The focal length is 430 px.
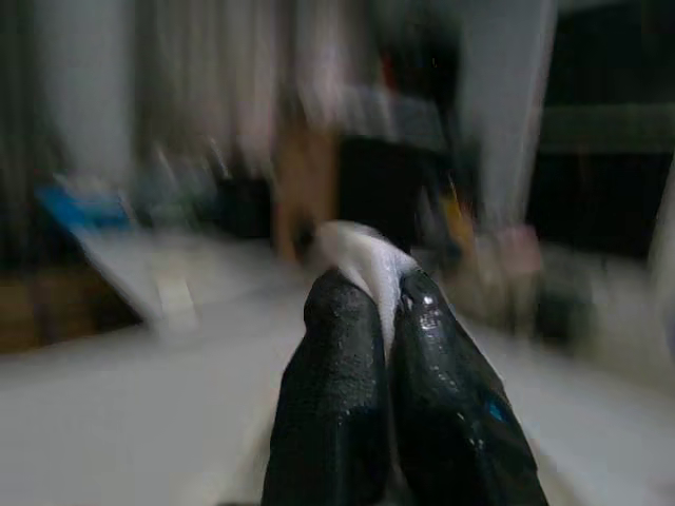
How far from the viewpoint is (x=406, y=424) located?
0.061m

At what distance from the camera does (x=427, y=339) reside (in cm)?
6.6

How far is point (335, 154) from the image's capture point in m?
0.854

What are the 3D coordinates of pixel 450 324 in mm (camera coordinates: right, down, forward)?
(18, 11, 70)

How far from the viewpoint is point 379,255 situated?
8.2 cm

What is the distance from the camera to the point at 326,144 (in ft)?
2.882

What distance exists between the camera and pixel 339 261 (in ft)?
0.277

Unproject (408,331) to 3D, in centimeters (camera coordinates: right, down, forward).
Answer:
(1.1, 1.1, 6.8)

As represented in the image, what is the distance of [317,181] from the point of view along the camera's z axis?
90.9 centimetres

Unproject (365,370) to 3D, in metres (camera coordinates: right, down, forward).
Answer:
(0.004, 0.016, 0.061)

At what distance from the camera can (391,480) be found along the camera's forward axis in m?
0.063

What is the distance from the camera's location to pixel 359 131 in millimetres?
863
